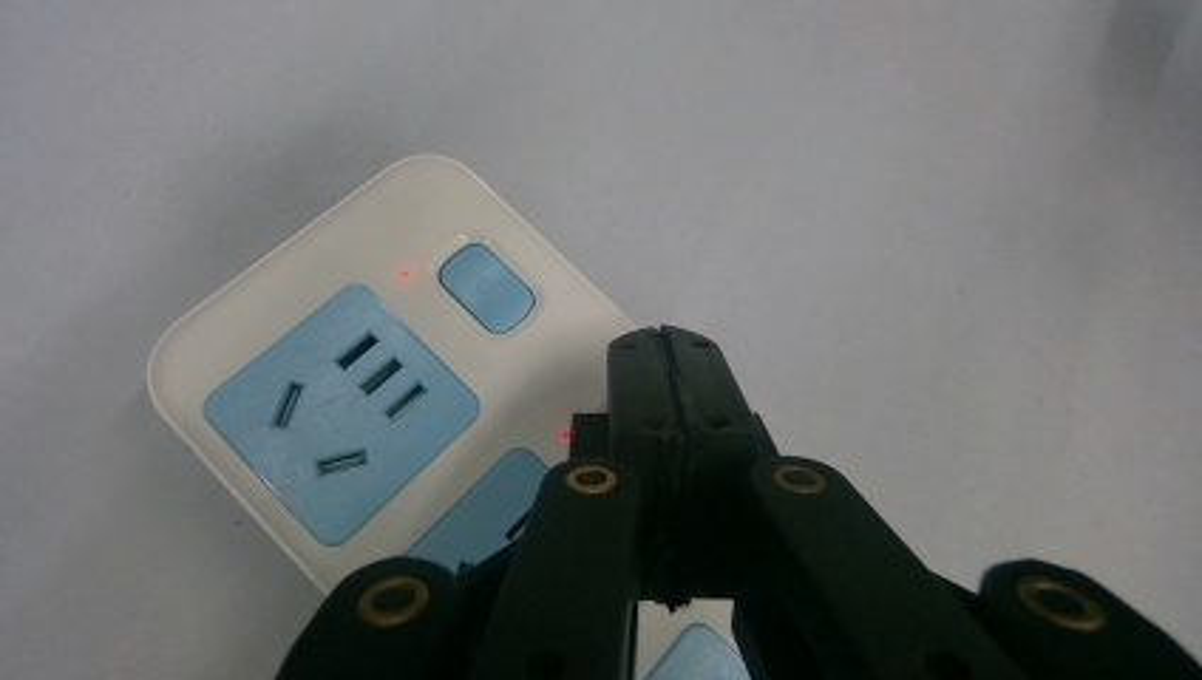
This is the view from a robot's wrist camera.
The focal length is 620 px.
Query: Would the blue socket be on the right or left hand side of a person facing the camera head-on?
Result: right
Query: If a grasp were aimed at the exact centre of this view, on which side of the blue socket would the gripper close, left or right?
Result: right
